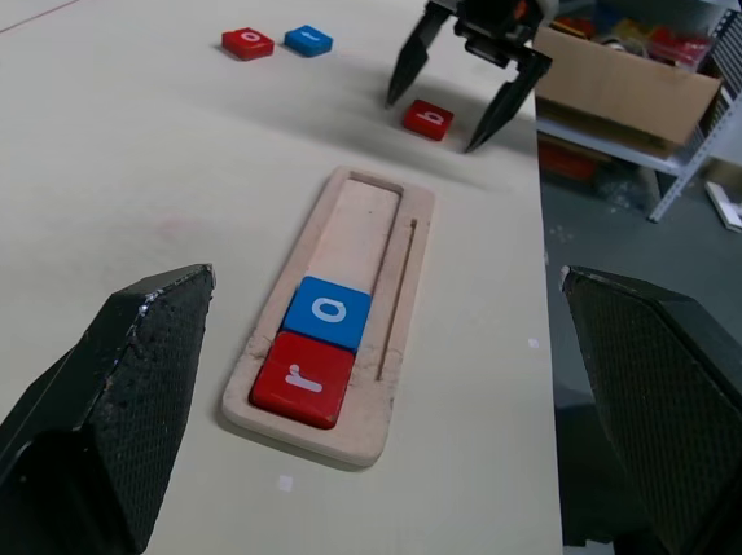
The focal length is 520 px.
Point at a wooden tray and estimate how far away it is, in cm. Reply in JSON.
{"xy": [363, 237], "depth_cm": 27.0}
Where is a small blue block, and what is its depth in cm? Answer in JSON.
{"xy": [329, 312], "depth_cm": 21.7}
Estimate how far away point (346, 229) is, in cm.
27.3
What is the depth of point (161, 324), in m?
0.077
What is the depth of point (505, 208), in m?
0.322
